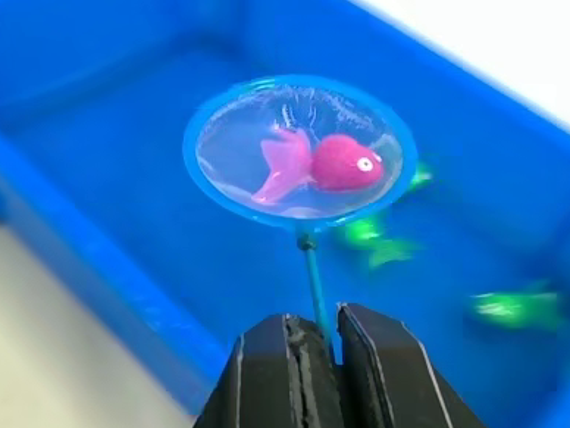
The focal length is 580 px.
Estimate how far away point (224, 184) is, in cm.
19.1
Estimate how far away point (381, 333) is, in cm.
7.7
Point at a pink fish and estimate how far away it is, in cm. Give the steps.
Position in the image: (341, 163)
Opposite edges: (269, 166), (382, 166)
Apparent span = 382 - 269 = 113 px
True span ≈ 3.9 cm
Distance = focal length × true span / apparent span = 580 × 3.9 / 113 = 20.0 cm
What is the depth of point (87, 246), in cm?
19.0
